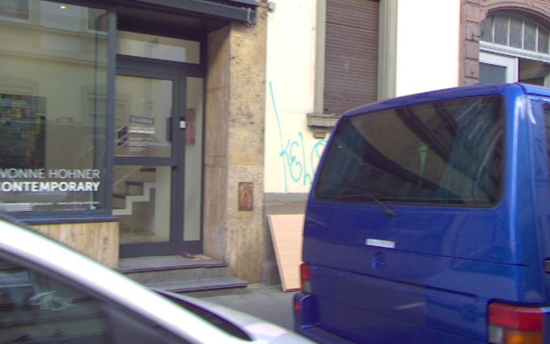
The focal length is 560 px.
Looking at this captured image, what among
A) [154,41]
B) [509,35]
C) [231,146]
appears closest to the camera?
[231,146]

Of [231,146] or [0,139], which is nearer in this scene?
[231,146]

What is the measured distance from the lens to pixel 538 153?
2693mm

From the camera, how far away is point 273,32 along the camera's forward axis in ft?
21.6

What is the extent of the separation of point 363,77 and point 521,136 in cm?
506

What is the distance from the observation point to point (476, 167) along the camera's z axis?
2752 mm

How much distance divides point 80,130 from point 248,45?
5319 millimetres

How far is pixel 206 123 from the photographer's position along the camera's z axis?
6.63 metres

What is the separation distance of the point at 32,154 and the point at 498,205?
29.7ft

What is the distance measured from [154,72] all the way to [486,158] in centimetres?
452

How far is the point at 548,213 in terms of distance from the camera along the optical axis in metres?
2.59

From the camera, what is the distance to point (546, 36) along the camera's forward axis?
33.1 feet

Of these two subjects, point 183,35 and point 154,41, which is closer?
point 183,35

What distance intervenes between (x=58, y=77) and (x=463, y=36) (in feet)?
23.1

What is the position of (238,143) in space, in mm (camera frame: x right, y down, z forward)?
(-431, -316, 6360)

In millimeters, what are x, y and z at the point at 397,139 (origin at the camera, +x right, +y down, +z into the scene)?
(686, -179, 3238)

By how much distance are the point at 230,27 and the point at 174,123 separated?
1260mm

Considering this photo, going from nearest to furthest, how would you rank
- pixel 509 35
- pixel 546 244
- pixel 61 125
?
pixel 546 244
pixel 61 125
pixel 509 35

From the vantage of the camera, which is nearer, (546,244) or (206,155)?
(546,244)

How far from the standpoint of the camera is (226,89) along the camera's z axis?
20.4 feet

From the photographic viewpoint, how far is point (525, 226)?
2552 mm

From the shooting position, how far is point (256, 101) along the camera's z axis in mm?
6513

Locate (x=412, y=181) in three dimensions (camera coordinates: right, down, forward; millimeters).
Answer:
(739, 51, 3111)
